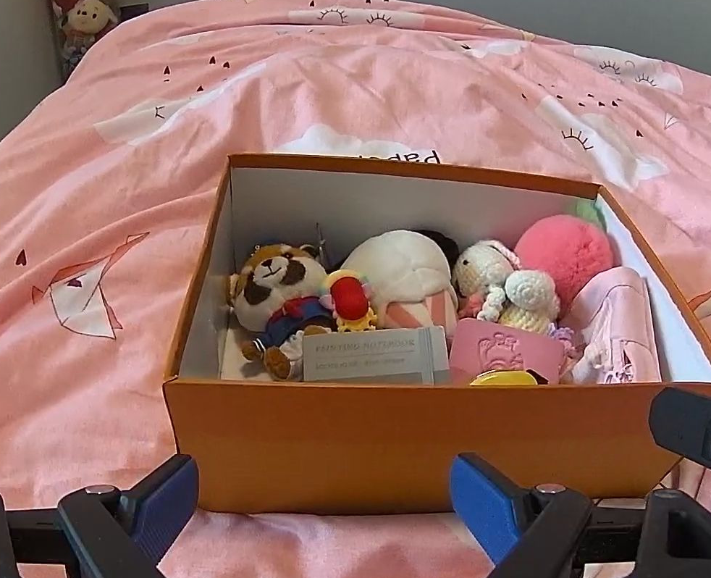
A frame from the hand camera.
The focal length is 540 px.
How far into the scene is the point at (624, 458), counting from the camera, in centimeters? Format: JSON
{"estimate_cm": 27.5}
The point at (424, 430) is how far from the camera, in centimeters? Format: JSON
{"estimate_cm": 24.6}
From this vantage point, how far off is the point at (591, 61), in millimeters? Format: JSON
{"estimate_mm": 972}
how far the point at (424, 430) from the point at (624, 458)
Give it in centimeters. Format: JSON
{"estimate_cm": 13.1}
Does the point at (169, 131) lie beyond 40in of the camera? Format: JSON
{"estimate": false}
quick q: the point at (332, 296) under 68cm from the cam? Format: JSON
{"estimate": true}
